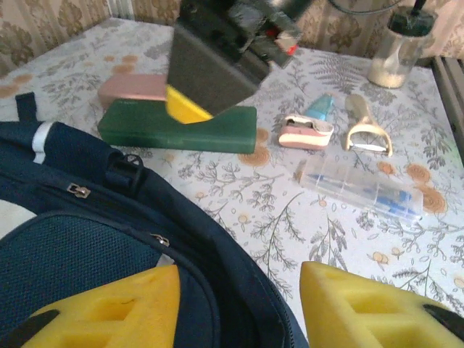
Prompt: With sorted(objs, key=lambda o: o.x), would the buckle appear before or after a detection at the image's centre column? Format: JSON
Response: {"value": "before"}

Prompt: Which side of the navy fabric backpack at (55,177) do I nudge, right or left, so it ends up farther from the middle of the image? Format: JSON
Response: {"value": "right"}

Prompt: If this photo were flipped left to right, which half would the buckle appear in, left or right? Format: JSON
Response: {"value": "right"}

